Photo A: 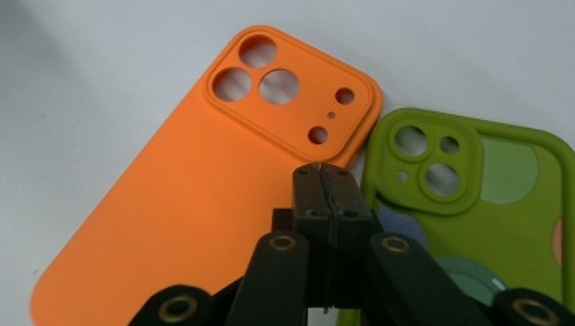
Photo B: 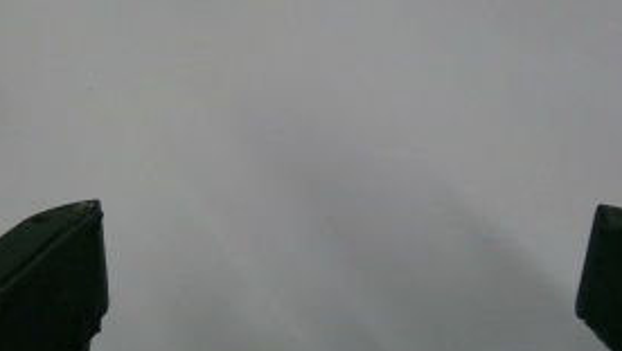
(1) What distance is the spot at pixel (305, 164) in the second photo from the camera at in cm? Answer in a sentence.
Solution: The camera sees the spot at pixel (305, 164) in the second photo at a depth of 17.8 cm.
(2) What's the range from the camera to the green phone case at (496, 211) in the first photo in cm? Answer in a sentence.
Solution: Along the camera's viewing axis, the green phone case at (496, 211) in the first photo is 11.6 cm out.
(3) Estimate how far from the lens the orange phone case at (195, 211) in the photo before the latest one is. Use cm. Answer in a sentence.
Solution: Looking through the camera, the orange phone case at (195, 211) in the photo before the latest one is about 12.7 cm away.
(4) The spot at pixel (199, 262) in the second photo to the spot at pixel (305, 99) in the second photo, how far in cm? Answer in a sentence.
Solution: Taking depth into account, the spot at pixel (199, 262) in the second photo and the spot at pixel (305, 99) in the second photo are 7.9 cm apart.
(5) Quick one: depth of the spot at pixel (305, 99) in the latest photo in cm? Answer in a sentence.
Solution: Along the camera's viewing axis, the spot at pixel (305, 99) in the latest photo is 19.7 cm out.
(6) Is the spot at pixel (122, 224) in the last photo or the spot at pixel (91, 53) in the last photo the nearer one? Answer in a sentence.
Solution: Checking the spot at pixel (122, 224) in the last photo against the spot at pixel (91, 53) in the last photo, the one with less depth is the spot at pixel (122, 224) in the last photo.
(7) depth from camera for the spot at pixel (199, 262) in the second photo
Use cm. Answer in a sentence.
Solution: The scene depth at the spot at pixel (199, 262) in the second photo is 15.6 cm.
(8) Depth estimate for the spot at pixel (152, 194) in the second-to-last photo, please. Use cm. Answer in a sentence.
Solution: Relative to the camera, the spot at pixel (152, 194) in the second-to-last photo sits at a depth of 13.1 cm.
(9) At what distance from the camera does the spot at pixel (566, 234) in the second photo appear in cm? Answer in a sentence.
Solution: The range from the camera to the spot at pixel (566, 234) in the second photo is 16.4 cm.
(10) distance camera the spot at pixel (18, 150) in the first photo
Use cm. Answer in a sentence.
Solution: The estimated depth of the spot at pixel (18, 150) in the first photo from the camera is 15.6 cm.
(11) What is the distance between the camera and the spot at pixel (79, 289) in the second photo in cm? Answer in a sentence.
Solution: Relative to the camera, the spot at pixel (79, 289) in the second photo sits at a depth of 7.6 cm.
